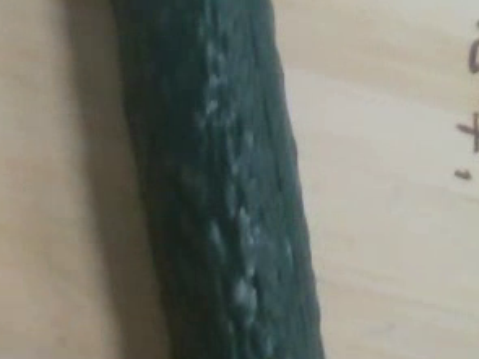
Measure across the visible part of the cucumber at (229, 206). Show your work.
Real size ~ 3.4 cm
Edges: (148, 219), (300, 195)
Size in the image = sqrt((300 - 148)**2 + (219 - 195)**2) = 154 px
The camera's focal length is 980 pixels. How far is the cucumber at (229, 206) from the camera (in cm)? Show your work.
Distance = focal length * real size / size in the image = 980 * 3.4 / 154 = 21.6 cm
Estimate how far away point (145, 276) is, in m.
0.243
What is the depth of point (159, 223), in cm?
21.6
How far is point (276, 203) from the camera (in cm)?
20.9
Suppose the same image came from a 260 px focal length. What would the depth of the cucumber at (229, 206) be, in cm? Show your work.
Distance = focal length * real size / size in the image = 260 * 3.4 / 154 = 5.7 cm
